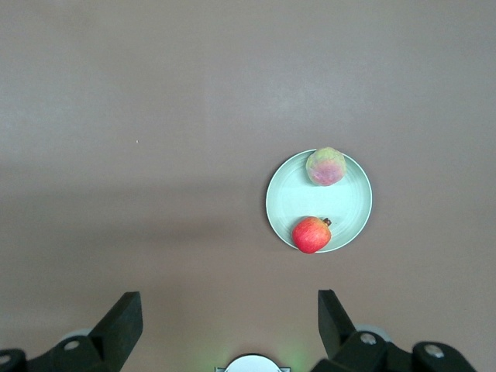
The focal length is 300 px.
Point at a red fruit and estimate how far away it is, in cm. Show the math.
Pixel: (311, 232)
Endpoints: (292, 235), (331, 235)
Size in the image = 331 − 292 = 39 px
True size ≈ 7.9 cm
Distance = focal length × true size / size in the image = 300 × 7.9 / 39 = 60.8 cm
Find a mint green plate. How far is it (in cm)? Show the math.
Pixel: (293, 199)
Endpoints: (266, 193), (370, 209)
Size in the image = √((370 − 266)² + (209 − 193)²) = 105 px
True size ≈ 22.5 cm
Distance = focal length × true size / size in the image = 300 × 22.5 / 105 = 64.3 cm
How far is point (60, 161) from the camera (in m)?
0.643
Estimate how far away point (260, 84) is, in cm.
61.2
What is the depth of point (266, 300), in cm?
69.3
